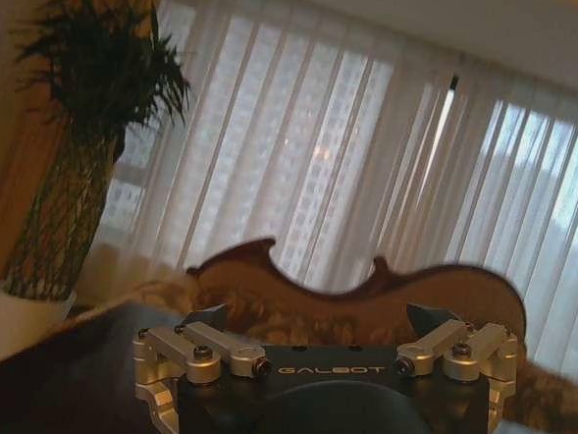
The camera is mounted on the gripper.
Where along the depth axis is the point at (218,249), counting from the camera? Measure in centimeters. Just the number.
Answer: 249.5
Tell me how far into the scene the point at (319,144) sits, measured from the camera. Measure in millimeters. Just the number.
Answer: 2491
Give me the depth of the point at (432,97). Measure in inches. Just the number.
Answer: 97.9
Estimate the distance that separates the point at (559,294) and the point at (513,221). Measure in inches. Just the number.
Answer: 22.3
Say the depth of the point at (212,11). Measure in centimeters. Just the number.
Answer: 250.5
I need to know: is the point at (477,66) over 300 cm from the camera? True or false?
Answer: False.
